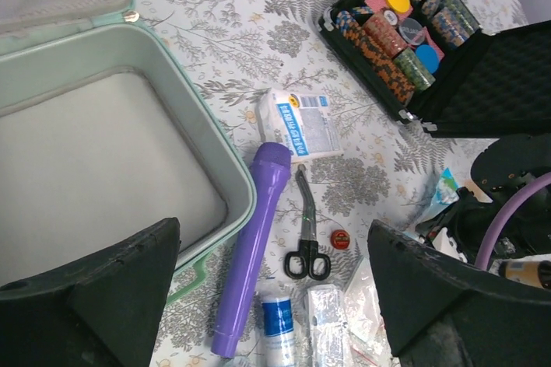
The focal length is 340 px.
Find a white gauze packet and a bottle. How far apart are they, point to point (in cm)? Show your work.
White gauze packet: pixel (295, 118), depth ≈ 42.9 cm
Bottle: pixel (541, 274), depth ≈ 48.5 cm
Offset in the image plane ≈ 42.3 cm
Depth offset = 48.5 − 42.9 = 5.6 cm
Total distance = √(offset in the image plane² + depth offset²) = √(42.3² + 5.6²) = 42.7 cm
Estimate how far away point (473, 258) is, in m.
0.349
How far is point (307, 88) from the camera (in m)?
0.474
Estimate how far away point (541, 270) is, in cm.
48.6
